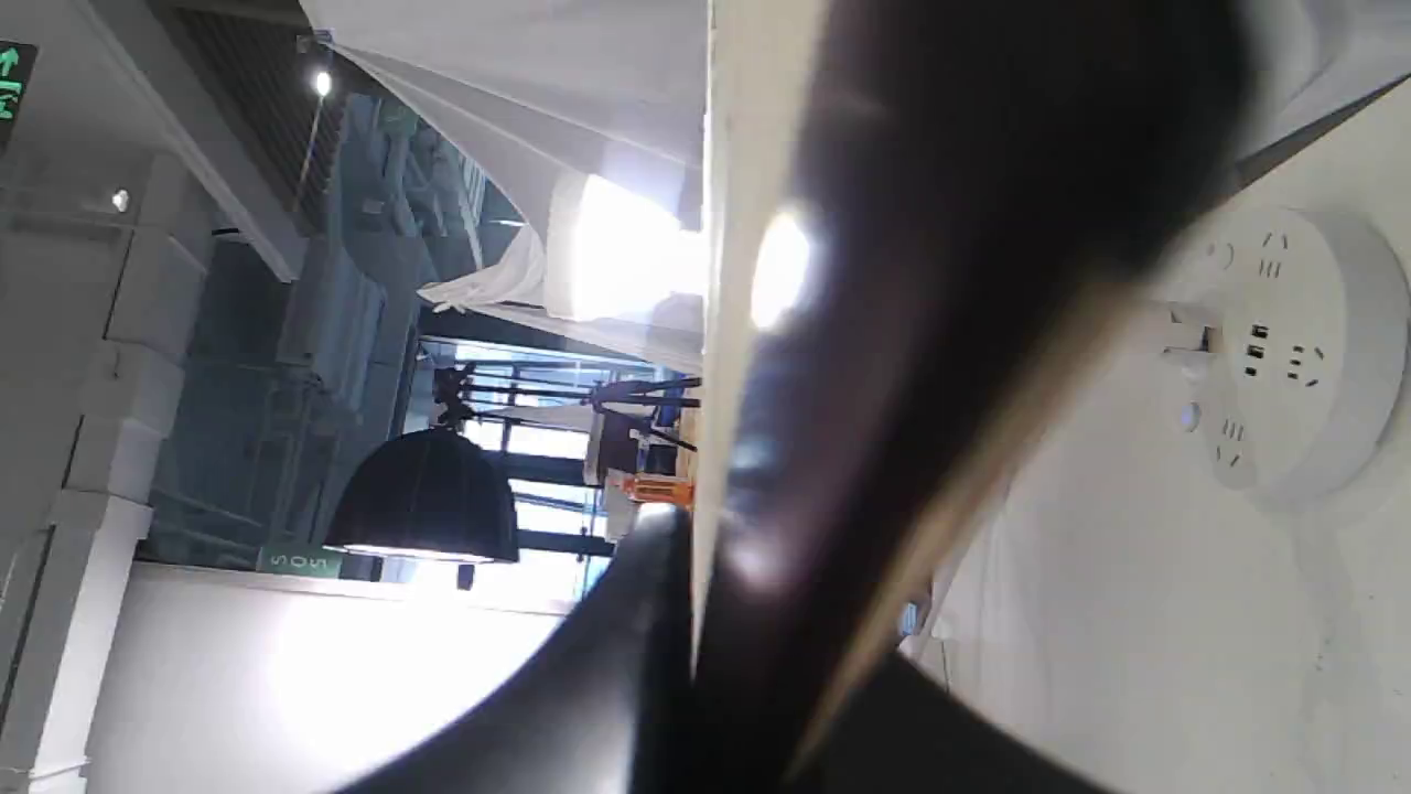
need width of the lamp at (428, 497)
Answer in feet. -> Roughly 2.3 feet.
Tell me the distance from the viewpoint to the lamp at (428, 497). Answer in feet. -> Around 13.9 feet.
